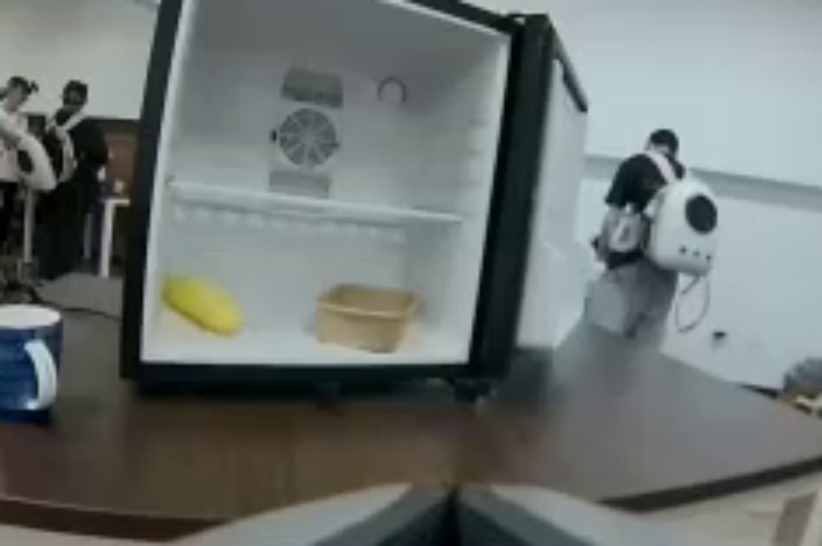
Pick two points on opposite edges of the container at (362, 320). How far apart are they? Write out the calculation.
Actual size ≈ 11.3 cm
Opposite edges: (315, 314), (409, 322)
Size in pixels = √((409 − 315)² + (322 − 314)²) = 94 px
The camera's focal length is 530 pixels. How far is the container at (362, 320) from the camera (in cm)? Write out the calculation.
Depth = focal length × actual size ÷ size in pixels = 530 × 11.3 ÷ 94 = 63.7 cm
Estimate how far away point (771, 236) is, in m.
3.276
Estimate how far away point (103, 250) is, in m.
3.724
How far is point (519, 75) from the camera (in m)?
0.649
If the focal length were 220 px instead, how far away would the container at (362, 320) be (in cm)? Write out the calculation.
Depth = focal length × actual size ÷ size in pixels = 220 × 11.3 ÷ 94 = 26.4 cm
